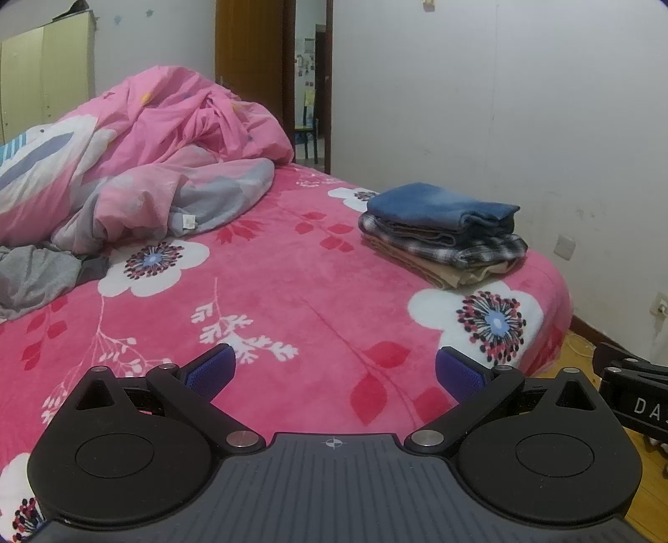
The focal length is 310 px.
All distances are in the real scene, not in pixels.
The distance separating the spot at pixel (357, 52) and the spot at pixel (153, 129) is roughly 152.8 centimeters.
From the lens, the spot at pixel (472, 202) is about 51.8 centimeters away.
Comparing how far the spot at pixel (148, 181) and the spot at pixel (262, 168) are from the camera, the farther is the spot at pixel (262, 168).
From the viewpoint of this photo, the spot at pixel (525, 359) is 43.5 centimeters away.
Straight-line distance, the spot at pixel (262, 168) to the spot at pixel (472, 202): 63.3 centimeters.
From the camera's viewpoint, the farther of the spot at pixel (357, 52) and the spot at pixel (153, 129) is the spot at pixel (357, 52).
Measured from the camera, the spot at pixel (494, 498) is 3.9 centimeters away.
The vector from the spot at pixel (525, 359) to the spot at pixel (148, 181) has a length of 79.2 centimeters.
